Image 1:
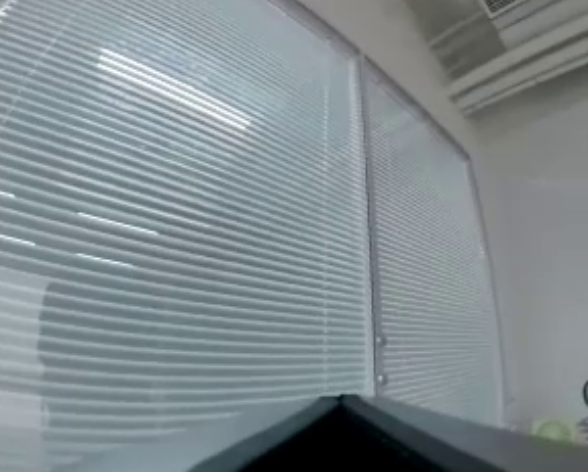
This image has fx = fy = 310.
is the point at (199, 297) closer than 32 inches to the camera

Yes

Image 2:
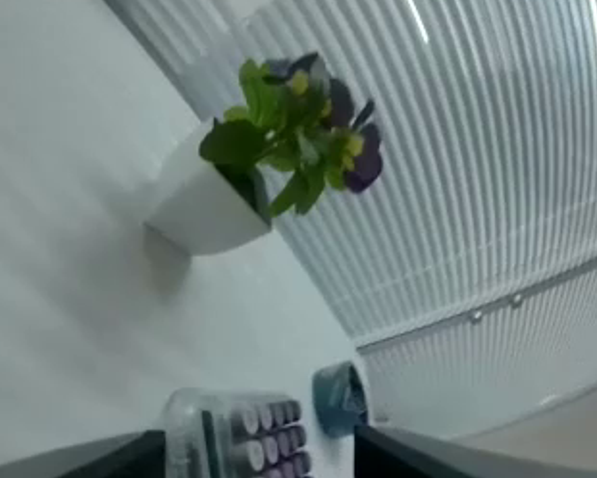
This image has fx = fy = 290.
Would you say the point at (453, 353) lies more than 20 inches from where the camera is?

Yes

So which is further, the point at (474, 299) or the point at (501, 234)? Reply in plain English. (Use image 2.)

The point at (474, 299), I'd say.

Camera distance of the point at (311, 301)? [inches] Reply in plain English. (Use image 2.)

Around 18.1 inches.

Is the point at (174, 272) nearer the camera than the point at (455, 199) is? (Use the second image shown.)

Yes

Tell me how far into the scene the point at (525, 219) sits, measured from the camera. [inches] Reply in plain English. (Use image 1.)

That's 64.3 inches.

